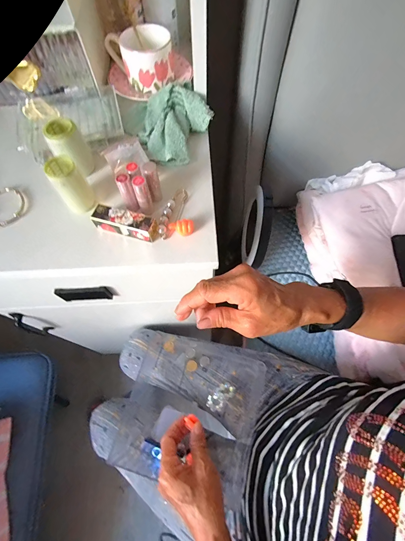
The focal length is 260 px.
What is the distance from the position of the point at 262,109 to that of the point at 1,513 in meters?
1.025

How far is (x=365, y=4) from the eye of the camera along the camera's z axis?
0.581 m

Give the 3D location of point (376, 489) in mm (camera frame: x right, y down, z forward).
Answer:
(117, 147, 176)

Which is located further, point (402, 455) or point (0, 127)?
point (0, 127)

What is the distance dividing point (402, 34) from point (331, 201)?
0.435m

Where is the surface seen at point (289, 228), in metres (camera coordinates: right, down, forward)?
(0.231, -0.112, 0.697)

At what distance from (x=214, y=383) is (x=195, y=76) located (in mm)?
508

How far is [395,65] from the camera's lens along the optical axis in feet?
2.078

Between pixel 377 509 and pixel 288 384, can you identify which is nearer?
pixel 377 509

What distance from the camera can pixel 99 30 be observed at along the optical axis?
0.422 m

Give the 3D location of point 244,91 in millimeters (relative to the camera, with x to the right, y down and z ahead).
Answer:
(70, -301, 444)

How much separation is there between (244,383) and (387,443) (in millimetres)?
329

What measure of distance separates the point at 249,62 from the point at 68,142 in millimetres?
294

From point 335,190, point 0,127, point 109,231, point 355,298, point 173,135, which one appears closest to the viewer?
point 355,298

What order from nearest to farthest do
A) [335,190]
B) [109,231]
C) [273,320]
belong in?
[273,320] → [109,231] → [335,190]

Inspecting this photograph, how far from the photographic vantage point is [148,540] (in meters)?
0.777

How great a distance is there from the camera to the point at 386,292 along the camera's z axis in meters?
0.331

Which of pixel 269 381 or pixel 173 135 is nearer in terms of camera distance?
pixel 173 135

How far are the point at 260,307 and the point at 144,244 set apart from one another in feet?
0.518

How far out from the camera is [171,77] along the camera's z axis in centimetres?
42.4

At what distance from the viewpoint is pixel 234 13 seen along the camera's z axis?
0.451 meters

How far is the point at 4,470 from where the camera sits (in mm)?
646

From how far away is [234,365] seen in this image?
0.509m
